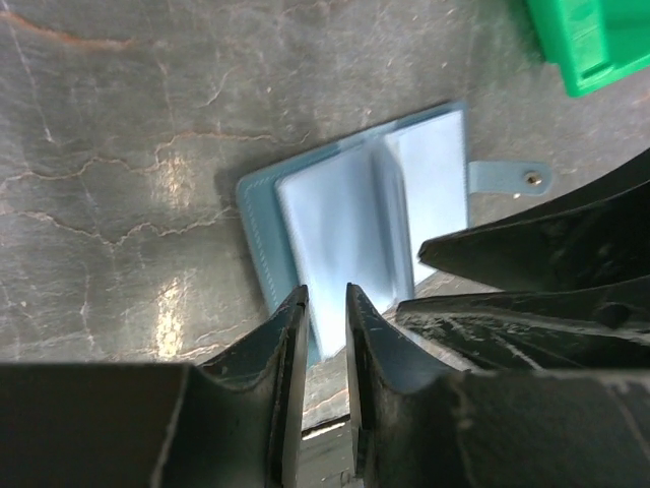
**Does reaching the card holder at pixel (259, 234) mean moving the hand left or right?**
Left.

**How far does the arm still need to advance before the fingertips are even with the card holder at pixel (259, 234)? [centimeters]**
3.9 centimeters.

